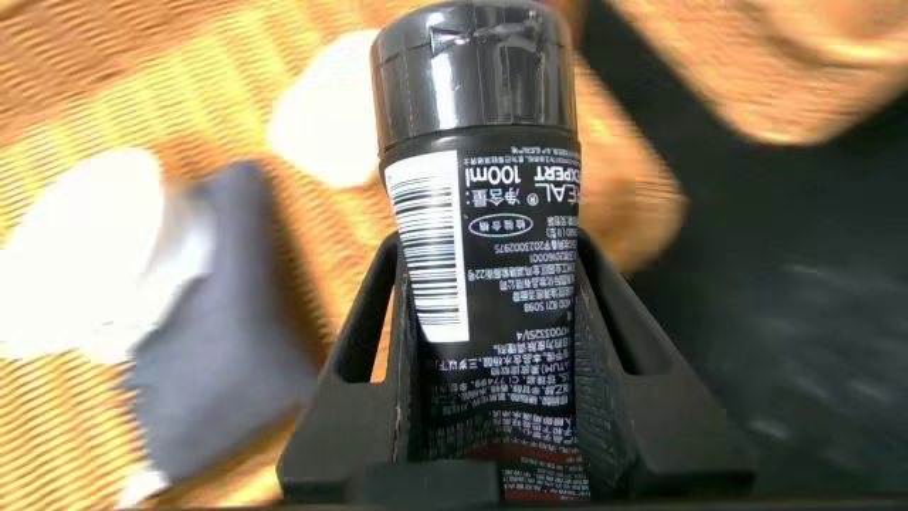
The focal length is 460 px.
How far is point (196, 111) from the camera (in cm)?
28.6
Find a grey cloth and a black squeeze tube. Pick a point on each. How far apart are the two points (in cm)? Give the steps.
Grey cloth: pixel (224, 375), depth ≈ 20.2 cm
Black squeeze tube: pixel (471, 57), depth ≈ 8.6 cm
Gap in the image plane ≈ 13.7 cm
Depth gap = 20.2 - 8.6 = 11.6 cm
Total distance = √(gap in the image plane² + depth gap²) = √(13.7² + 11.6²) = 18.0 cm
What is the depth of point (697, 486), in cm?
6.2
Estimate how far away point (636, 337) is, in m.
0.087
